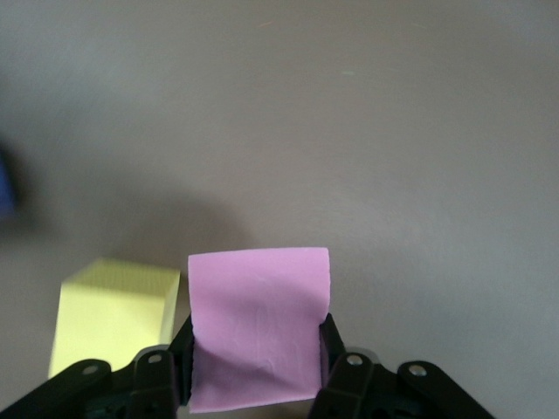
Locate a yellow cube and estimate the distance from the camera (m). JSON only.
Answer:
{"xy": [113, 319], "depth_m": 0.201}

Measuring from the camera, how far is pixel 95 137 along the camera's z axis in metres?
0.244

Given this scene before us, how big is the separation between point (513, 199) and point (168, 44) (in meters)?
0.309

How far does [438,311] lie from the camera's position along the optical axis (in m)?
0.296

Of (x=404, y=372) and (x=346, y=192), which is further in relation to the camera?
(x=346, y=192)

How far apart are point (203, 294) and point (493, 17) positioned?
1.017 feet

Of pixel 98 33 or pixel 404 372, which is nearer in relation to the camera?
pixel 404 372

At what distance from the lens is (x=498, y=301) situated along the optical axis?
0.303 metres

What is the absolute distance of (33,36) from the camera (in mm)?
231

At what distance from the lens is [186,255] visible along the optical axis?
0.262 m

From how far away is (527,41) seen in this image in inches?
10.94

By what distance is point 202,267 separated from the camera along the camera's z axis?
0.448 feet

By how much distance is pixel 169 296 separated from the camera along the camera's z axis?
8.96 inches

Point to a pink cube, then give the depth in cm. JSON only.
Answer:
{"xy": [259, 324], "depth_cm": 13.7}

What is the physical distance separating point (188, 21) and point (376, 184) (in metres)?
0.188

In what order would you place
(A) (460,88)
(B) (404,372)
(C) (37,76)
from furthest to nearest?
(A) (460,88), (C) (37,76), (B) (404,372)

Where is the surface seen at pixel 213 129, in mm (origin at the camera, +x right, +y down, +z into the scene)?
(-52, -63, 254)

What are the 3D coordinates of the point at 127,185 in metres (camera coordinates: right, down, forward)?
(-0.115, -0.021, 0.251)

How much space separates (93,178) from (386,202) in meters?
0.227
